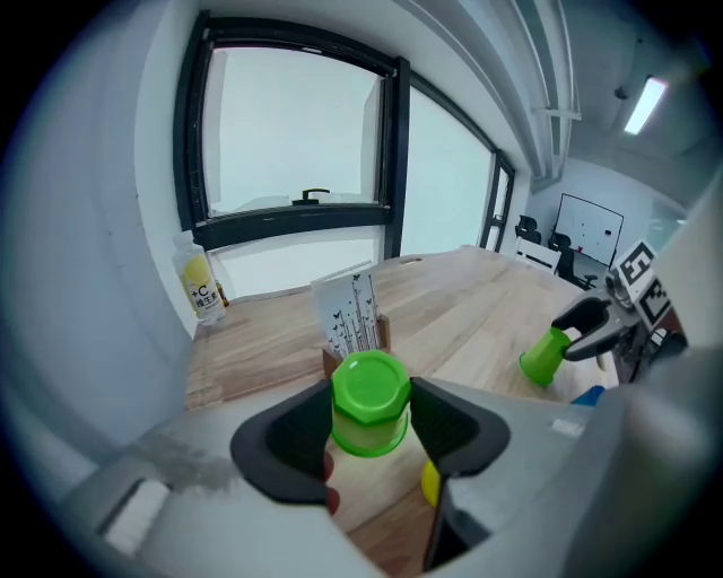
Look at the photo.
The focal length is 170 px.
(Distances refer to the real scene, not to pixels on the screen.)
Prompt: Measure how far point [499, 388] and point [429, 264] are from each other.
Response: ~19.5in

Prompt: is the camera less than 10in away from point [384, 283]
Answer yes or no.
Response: No.

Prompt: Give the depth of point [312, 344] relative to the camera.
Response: Around 10.7in.

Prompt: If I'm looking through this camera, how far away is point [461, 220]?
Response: I'd estimate 54.7in.

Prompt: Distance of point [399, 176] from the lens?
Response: Point [399, 176] sits about 29.4in away.

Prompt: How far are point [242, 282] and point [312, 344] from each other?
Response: Looks like 22.1in.

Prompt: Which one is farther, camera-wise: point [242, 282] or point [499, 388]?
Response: That's point [242, 282].

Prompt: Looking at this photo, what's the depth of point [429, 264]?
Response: I'd estimate 24.3in.

